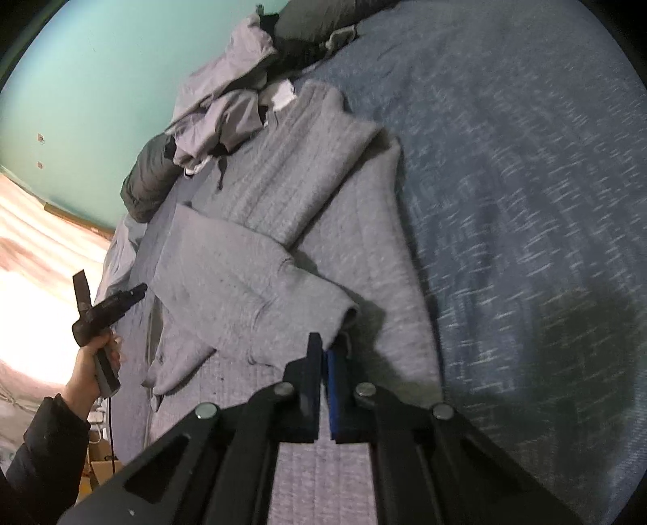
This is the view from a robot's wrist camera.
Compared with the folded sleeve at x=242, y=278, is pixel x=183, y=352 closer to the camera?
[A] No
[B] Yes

[A] No

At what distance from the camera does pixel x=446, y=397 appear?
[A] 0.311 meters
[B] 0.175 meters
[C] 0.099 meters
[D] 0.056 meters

[C] 0.099 meters

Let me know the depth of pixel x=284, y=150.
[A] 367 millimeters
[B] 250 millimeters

[B] 250 millimeters

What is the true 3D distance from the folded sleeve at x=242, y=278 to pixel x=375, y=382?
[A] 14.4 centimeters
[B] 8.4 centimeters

[A] 14.4 centimeters

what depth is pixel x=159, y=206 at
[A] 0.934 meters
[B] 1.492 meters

[A] 0.934 meters

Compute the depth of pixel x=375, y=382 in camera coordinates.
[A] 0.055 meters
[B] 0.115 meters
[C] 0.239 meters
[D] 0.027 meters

[B] 0.115 meters

